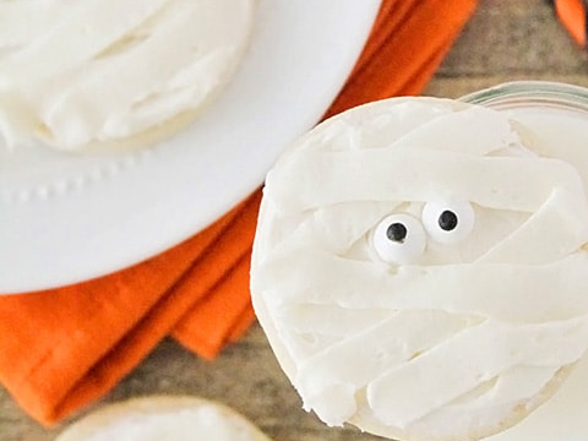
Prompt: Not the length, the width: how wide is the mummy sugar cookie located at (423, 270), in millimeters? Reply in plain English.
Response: Edge to edge, the mummy sugar cookie located at (423, 270) spans 68 millimetres.

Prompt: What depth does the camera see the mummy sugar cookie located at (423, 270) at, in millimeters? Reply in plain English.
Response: Relative to the camera, the mummy sugar cookie located at (423, 270) sits at a depth of 320 millimetres.

